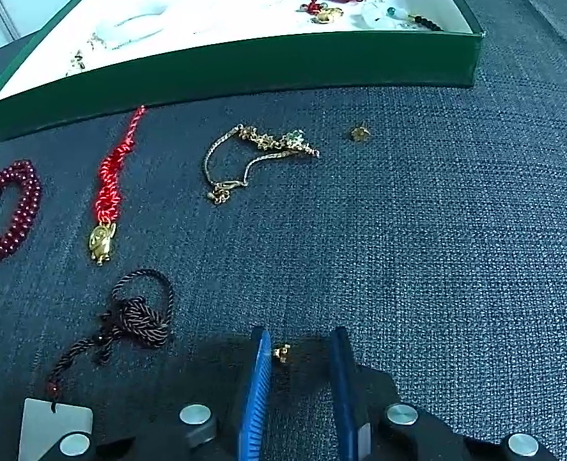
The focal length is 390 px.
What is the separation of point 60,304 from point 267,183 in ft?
0.35

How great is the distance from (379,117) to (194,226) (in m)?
0.10

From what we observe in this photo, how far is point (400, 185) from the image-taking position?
0.16 m

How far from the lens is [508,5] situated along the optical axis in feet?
0.82

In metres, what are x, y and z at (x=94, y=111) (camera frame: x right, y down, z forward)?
(-0.119, -0.075, 0.220)

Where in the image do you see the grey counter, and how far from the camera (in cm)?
(523, 213), 14.4 cm

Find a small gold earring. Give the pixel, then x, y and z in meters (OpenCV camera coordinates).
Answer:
(281, 353), at (-0.001, 0.042, 0.129)

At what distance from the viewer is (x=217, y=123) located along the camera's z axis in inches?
7.85

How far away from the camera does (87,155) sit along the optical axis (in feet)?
0.67

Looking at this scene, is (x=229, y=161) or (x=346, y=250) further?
(x=229, y=161)

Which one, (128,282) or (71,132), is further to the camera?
(71,132)

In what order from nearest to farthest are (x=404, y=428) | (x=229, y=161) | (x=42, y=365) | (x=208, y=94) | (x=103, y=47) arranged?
(x=404, y=428)
(x=42, y=365)
(x=229, y=161)
(x=208, y=94)
(x=103, y=47)

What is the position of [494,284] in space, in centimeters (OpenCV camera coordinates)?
(7.8, 2.0, 13.0)

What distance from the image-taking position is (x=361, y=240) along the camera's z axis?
0.487 feet

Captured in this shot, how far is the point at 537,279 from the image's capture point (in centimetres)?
12.8

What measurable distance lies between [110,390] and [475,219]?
158 mm

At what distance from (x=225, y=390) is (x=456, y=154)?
14.0 cm

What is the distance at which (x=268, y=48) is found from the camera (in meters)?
0.18

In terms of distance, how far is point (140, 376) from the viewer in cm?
13.1
